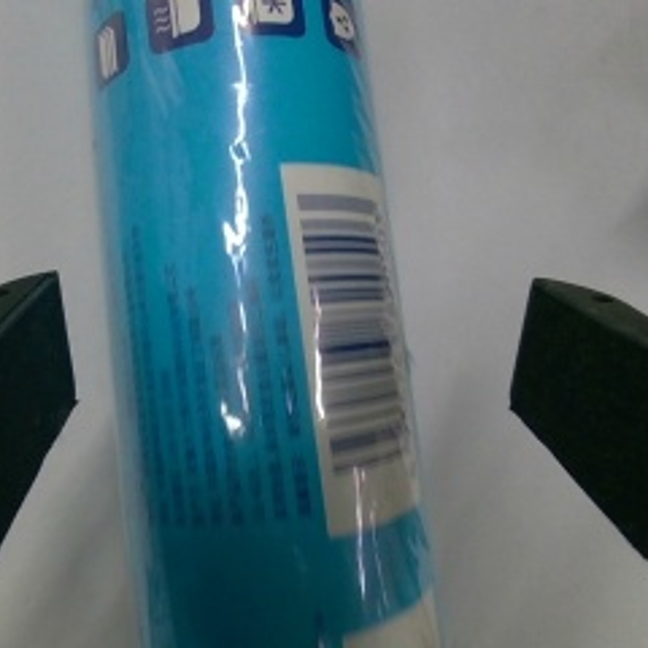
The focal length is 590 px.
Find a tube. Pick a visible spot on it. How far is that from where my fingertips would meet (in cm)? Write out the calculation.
Where the fingertips would meet: at (307, 357), depth ≈ 11.2 cm
Tube: at (263, 325), depth ≈ 9.2 cm
Forward = object depth - fingertip depth = 9.2 - 11.2 = -2.0 cm
Right of the fingertips ≈ -0.9 cm
Down from the fingertips ≈ -0.6 cm
Distance = sqrt(forward^2 + right^2 + down^2) = sqrt((-2.0)^2 + (-0.9)^2 + (-0.6)^2) = 2.3 cm
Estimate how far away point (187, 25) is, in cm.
9.6
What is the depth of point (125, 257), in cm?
10.1
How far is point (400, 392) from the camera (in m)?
0.101
